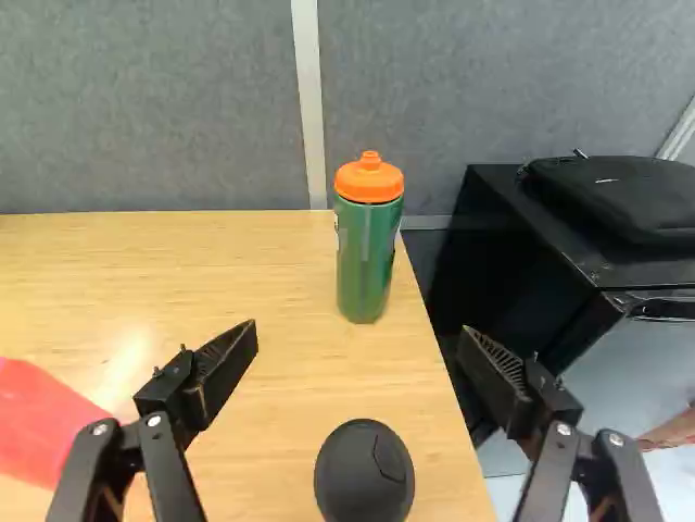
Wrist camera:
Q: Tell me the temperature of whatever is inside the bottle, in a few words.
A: Can't tell from the photo.
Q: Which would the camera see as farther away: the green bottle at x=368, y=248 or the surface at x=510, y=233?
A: surface at x=510, y=233
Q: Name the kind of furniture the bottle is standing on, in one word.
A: Table
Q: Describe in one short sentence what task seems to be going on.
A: A robot with two grippers seems to be getting ready to handle items on a table.
